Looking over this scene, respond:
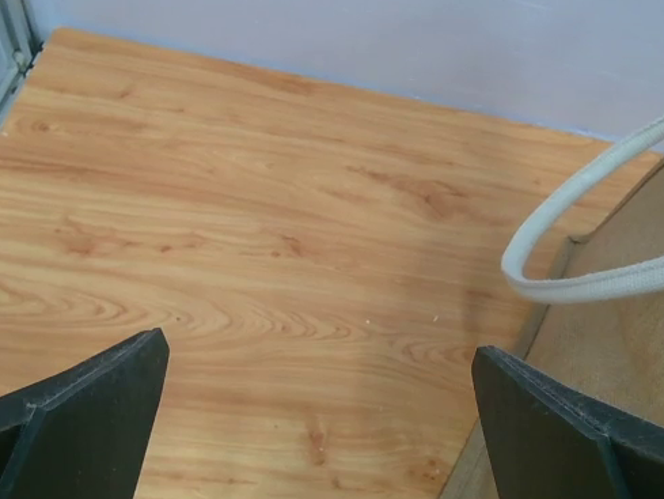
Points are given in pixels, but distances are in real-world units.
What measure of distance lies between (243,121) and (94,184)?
168 mm

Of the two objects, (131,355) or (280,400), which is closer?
(131,355)

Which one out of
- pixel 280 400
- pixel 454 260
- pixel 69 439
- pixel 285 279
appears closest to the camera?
pixel 69 439

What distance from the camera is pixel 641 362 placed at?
0.896 feet

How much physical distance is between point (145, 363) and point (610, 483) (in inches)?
4.04

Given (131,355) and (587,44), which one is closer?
(131,355)

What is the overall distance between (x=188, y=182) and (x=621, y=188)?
49.6 centimetres

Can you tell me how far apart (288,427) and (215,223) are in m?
0.198

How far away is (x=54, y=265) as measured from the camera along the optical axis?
0.430 meters

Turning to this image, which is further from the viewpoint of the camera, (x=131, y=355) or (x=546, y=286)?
(x=546, y=286)

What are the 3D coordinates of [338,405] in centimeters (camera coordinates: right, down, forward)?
(0.5, 12.4, 41.4)

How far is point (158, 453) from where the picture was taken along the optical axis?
366 millimetres

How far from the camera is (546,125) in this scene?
673 millimetres

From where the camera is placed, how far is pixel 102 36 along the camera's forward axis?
599 mm

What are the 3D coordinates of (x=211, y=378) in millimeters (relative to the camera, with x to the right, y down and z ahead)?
(-94, 100, 405)

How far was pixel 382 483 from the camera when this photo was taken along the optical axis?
386 mm

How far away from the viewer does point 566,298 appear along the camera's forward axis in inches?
11.70

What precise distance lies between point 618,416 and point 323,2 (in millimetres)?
551

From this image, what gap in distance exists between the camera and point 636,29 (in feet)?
1.853

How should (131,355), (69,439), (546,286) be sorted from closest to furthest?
(69,439) → (131,355) → (546,286)

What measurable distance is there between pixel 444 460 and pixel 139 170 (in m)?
0.375

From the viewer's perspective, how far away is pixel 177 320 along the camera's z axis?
42.6cm

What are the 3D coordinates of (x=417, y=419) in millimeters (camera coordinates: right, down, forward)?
(69, 137, 421)
